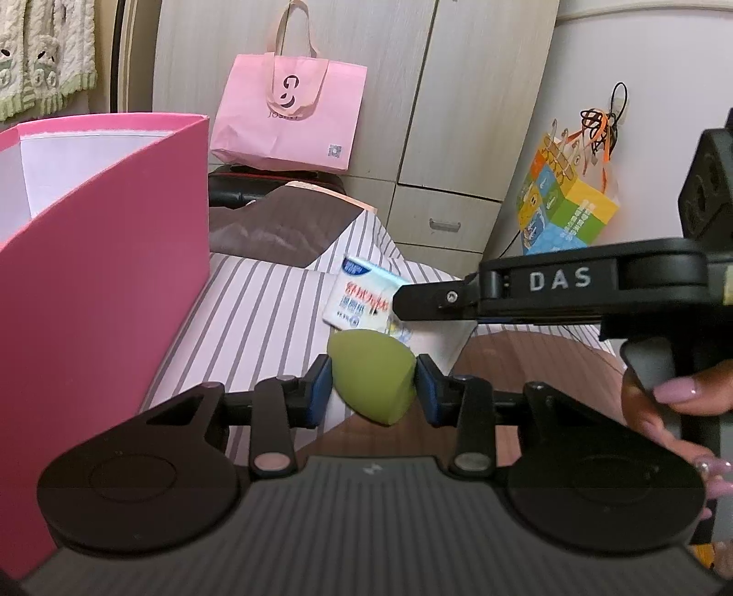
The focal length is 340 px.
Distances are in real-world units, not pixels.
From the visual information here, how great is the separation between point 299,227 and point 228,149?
17.78 inches

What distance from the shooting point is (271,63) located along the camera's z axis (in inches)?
25.24

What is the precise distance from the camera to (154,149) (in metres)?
0.12

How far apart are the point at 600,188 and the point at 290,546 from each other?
703 millimetres

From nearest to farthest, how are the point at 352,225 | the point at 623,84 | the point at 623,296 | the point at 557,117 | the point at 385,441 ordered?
the point at 623,296 < the point at 385,441 < the point at 352,225 < the point at 623,84 < the point at 557,117

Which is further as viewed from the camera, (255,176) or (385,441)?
(255,176)

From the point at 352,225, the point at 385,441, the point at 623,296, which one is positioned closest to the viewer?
the point at 623,296

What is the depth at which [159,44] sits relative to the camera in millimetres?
594

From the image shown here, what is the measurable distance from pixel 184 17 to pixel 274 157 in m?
0.49

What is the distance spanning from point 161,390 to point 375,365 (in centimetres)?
11.1

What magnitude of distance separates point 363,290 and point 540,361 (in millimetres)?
143

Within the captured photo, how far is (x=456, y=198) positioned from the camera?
3.214 ft

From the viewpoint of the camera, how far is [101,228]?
92 mm

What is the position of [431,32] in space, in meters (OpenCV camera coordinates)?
(0.155, -0.627, 0.678)

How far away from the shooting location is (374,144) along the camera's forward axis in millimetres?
852

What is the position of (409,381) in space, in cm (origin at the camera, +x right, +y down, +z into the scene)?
(1.8, 4.3, 14.6)

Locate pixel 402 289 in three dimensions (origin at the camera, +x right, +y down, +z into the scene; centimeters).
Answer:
(1.5, 0.3, 16.3)

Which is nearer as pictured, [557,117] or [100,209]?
[100,209]

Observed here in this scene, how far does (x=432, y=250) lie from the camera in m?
1.08

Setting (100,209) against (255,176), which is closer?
(100,209)

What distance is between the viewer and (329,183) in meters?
0.81

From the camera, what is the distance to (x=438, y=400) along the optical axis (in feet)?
0.34

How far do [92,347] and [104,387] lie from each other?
20mm
